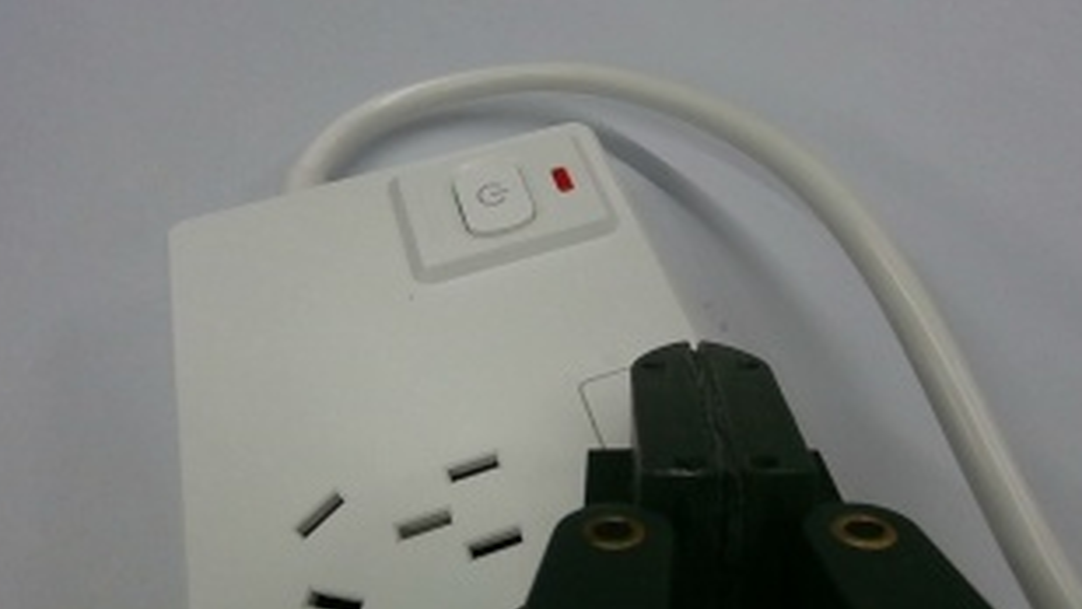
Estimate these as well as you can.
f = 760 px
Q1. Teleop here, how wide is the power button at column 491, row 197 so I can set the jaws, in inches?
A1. 0.5 inches

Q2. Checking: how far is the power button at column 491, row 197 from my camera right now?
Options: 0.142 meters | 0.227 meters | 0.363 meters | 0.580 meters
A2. 0.142 meters

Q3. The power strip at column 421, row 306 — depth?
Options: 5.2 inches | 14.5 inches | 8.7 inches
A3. 5.2 inches

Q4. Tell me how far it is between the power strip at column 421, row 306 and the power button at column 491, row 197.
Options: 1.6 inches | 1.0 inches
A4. 1.0 inches

